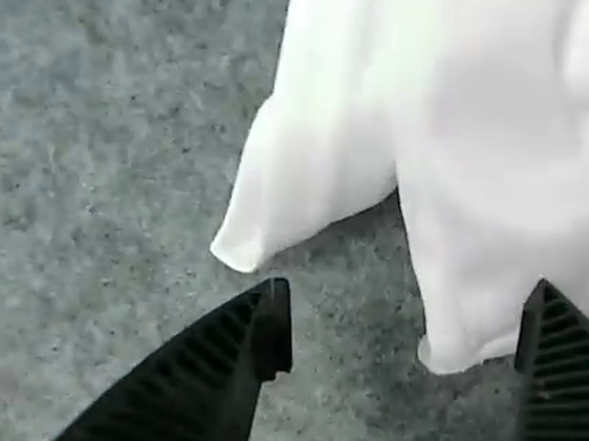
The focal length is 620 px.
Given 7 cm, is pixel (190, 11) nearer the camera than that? No
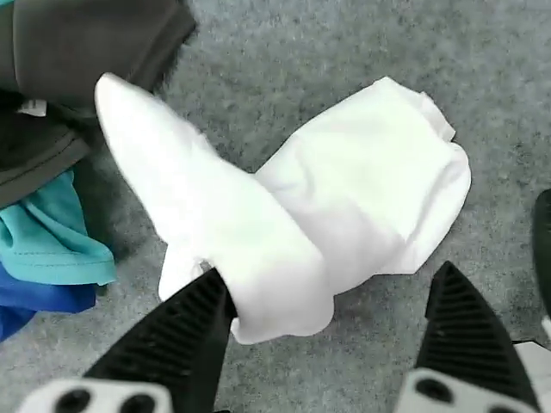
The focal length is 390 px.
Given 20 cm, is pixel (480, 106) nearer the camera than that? No
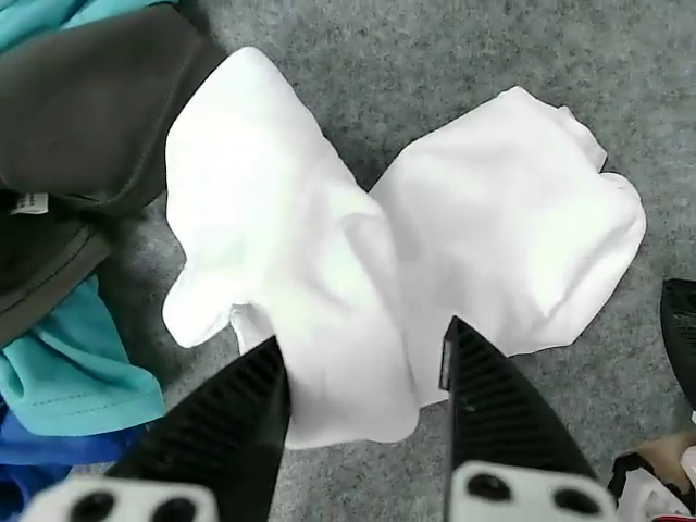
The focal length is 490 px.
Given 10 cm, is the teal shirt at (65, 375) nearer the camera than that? No
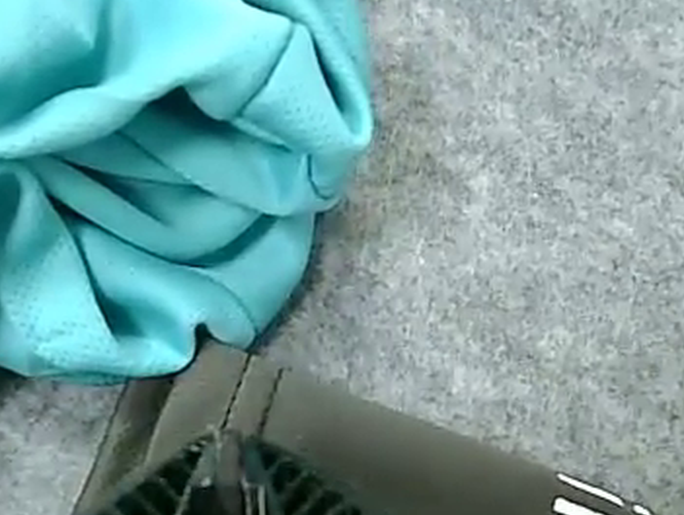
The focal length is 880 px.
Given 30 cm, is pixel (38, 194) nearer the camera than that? Yes
